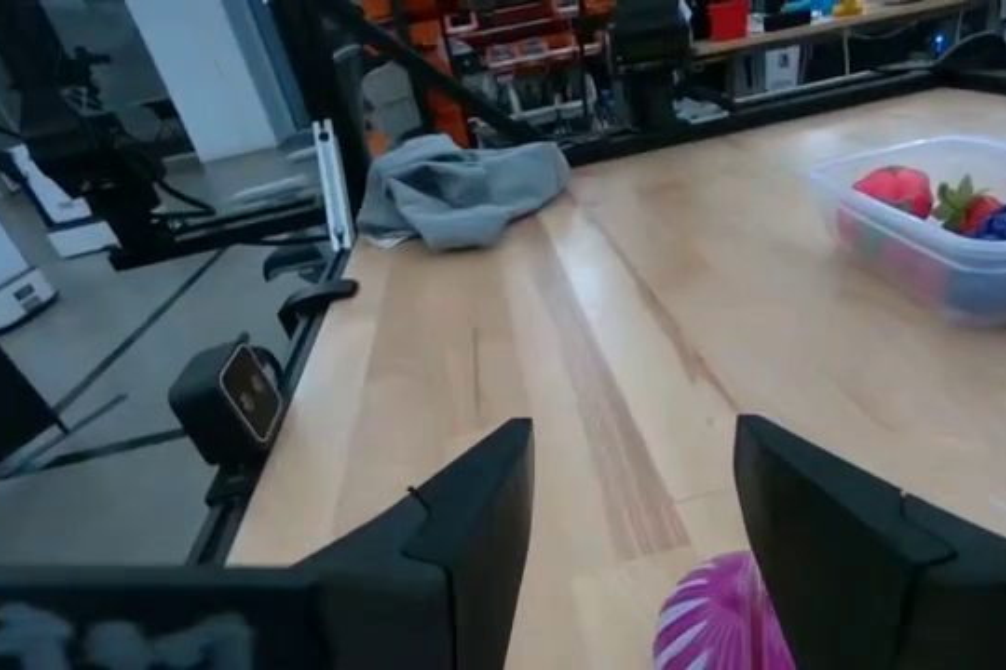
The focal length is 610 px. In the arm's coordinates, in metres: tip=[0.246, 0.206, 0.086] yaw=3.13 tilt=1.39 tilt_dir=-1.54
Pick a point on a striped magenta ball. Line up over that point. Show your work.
Striped magenta ball: at (718, 633)
Where the gripper would land: (678, 657)
Gap right in the image ≈ 0.011 m
Gap up in the image ≈ 0.002 m
Image right, in the arm's axes = (cos(yaw), sin(yaw)) = (cos(3.13), sin(3.13)) = (-1.000, 0.012)
Image up, in the arm's axes = (-sin(yaw), cos(yaw)) = (-0.012, -1.000)
Move = gap right · image right + gap up · image up = 0.011 · (-1.000, 0.012) + 0.002 · (-0.012, -1.000) = (-0.011, -0.002) m
Goal = tip + move = (0.246, 0.206) + (-0.011, -0.002) = (0.235, 0.204) m
Length of the move = √((-0.011)² + (-0.002)²) = 0.011 m
Lined up before moving (within 0.02 m)? 0.011 < 0.02, so yes
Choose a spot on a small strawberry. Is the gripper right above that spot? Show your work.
Small strawberry: at (967, 205)
Where the gripper would land: (678, 657)
Gap right in the image ≈ 0.209 m
Gap up in the image ≈ 0.259 m
Image right, in the arm's axes = (cos(yaw), sin(yaw)) = (cos(3.13), sin(3.13)) = (-1.000, 0.012)
Image up, in the arm's axes = (-sin(yaw), cos(yaw)) = (-0.012, -1.000)
Move = gap right · image right + gap up · image up = 0.209 · (-1.000, 0.012) + 0.259 · (-0.012, -1.000) = (-0.212, -0.256) m
Goal = tip + move = (0.246, 0.206) + (-0.212, -0.256) = (0.034, -0.050) m
Length of the move = √((-0.212)² + (-0.256)²) = 0.332 m
Lined up (within 0.02 m)? 0.332 ≥ 0.02, so no
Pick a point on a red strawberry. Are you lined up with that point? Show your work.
Red strawberry: at (897, 185)
Where the gripper would land: (678, 657)
Gap right in the image ≈ 0.175 m
Gap up in the image ≈ 0.277 m
Image right, in the arm's axes = (cos(yaw), sin(yaw)) = (cos(3.13), sin(3.13)) = (-1.000, 0.012)
Image up, in the arm's axes = (-sin(yaw), cos(yaw)) = (-0.012, -1.000)
Move = gap right · image right + gap up · image up = 0.175 · (-1.000, 0.012) + 0.277 · (-0.012, -1.000) = (-0.178, -0.275) m
Goal = tip + move = (0.246, 0.206) + (-0.178, -0.275) = (0.068, -0.069) m
Length of the move = √((-0.178)² + (-0.275)²) = 0.328 m
Lined up (within 0.02 m)? 0.328 ≥ 0.02, so no
